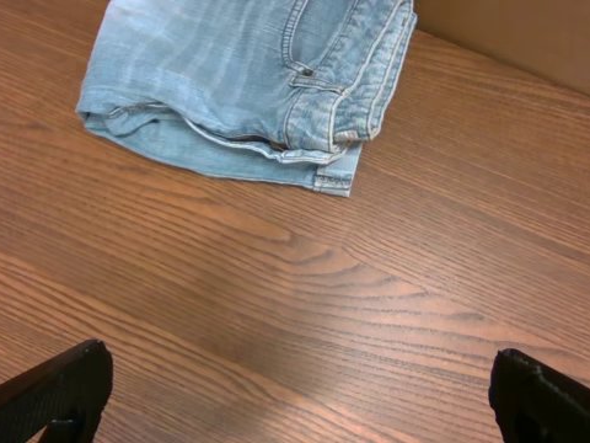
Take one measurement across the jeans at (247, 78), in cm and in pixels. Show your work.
Actual size ≈ 25.5 cm
Opposite edges: (92, 56), (388, 99)
Size in pixels = √((388 - 92)² + (99 - 56)²) = 299 px
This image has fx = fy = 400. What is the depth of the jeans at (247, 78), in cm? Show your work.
Depth = focal length × actual size / size in pixels = 400 × 25.5 / 299 = 34.1 cm
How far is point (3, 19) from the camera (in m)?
0.405
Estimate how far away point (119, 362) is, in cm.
33.5
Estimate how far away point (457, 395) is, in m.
0.340
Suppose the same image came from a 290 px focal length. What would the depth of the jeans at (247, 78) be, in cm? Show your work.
Depth = focal length × actual size / size in pixels = 290 × 25.5 / 299 = 24.7 cm
